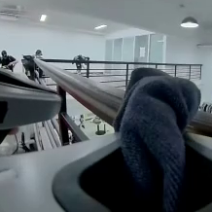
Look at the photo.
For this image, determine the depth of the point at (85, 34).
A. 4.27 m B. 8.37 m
B

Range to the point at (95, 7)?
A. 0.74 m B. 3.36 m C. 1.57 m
B

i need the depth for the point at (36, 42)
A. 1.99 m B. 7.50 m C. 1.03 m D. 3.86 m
B

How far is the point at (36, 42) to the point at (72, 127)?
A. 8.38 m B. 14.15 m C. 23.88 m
A

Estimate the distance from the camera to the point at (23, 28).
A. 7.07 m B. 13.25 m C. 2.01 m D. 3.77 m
A

